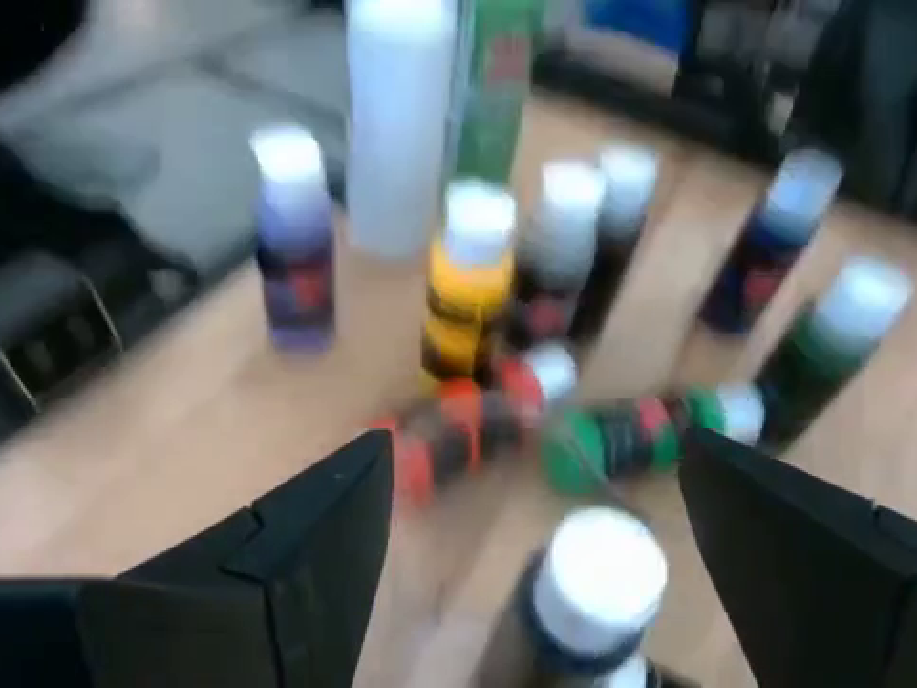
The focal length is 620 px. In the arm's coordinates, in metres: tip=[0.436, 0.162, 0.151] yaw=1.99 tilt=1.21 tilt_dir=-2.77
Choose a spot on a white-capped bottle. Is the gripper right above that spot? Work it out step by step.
White-capped bottle: pixel (591, 581)
Where the gripper would land: below the image
Offset right in the image ≈ 0.021 m
Offset up in the image ≈ 0.000 m
Image right, in the arm's axes = (cos(yaw), sin(yaw)) = (cos(1.99), sin(1.99)) = (-0.407, 0.913)
Image up, in the arm's axes = (-sin(yaw), cos(yaw)) = (-0.913, -0.407)
Move = offset right * image right + offset up * image up = 0.021 * (-0.407, 0.913) + 0.000 * (-0.913, -0.407) = (-0.009, 0.019) m
New position = tip + move = (0.436, 0.162) + (-0.009, 0.019) = (0.427, 0.181) m
Length of the move = sqrt((-0.009)^2 + 0.019^2) = 0.021 m
Lined up (within 0.02 m)? 0.021 >= 0.02, so no
